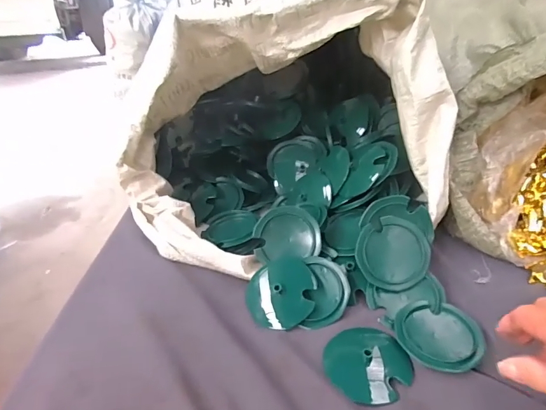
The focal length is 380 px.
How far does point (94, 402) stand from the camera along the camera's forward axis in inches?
12.78

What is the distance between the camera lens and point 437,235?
482mm

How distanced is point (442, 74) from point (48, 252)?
128.3 cm

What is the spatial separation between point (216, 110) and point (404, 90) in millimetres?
280

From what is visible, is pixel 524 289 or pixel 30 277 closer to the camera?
pixel 524 289

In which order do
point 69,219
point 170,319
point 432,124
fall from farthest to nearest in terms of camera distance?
point 69,219
point 432,124
point 170,319

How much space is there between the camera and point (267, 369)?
1.110 ft

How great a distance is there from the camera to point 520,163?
452mm

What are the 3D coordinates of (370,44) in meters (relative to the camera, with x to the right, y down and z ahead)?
(0.125, -0.207, 0.483)

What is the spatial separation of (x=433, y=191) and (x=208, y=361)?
0.303 meters

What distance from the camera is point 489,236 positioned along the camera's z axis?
0.430m

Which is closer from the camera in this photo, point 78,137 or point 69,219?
point 69,219

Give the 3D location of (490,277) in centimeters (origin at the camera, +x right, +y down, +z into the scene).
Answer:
(24.3, 8.1, 41.8)

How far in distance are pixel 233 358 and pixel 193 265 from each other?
0.467ft

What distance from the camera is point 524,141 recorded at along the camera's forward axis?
0.444 meters

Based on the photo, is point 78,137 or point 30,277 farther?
point 78,137

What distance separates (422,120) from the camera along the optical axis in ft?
1.421

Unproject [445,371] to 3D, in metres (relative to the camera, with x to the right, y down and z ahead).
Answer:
(0.149, 0.144, 0.326)

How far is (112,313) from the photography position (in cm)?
39.9

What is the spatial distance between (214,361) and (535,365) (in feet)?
0.834

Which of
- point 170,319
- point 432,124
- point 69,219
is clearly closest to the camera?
point 170,319

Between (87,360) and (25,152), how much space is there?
1.843m

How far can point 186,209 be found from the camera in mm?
468
